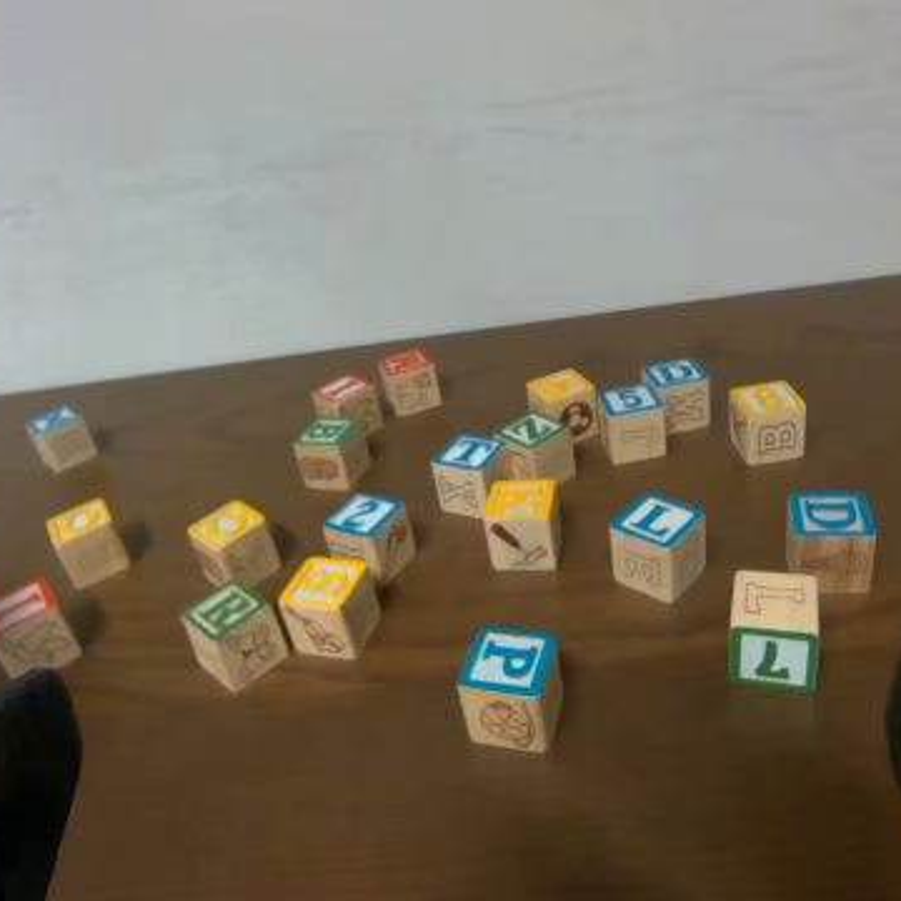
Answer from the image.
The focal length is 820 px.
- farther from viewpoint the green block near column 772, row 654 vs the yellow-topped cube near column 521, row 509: yellow-topped cube
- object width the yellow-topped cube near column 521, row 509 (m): 0.032
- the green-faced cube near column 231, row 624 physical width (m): 0.037
